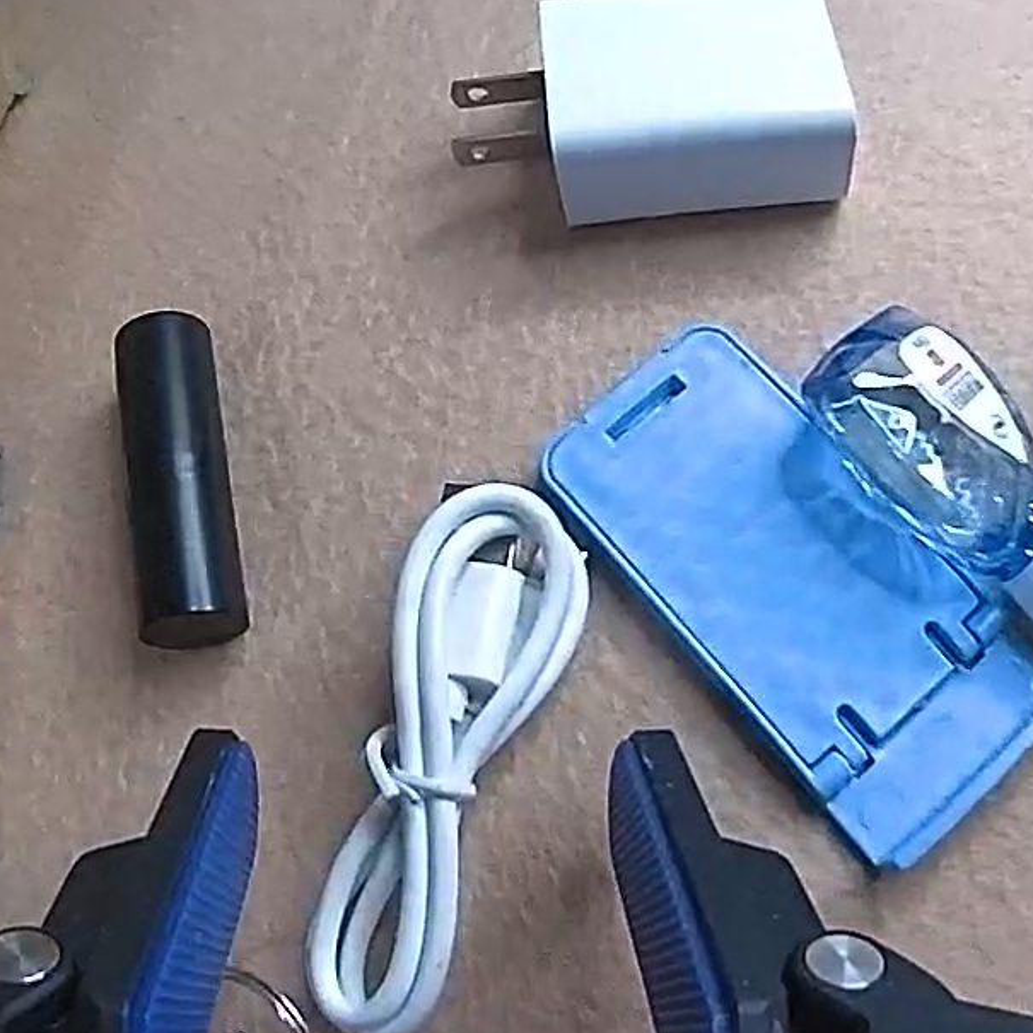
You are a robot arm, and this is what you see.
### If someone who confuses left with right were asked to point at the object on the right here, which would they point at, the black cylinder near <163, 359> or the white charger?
the black cylinder

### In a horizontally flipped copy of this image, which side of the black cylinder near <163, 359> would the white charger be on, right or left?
left

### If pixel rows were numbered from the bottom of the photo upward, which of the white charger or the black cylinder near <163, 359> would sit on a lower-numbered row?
the black cylinder

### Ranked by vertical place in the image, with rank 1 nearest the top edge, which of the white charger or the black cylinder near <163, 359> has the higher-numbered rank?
the black cylinder

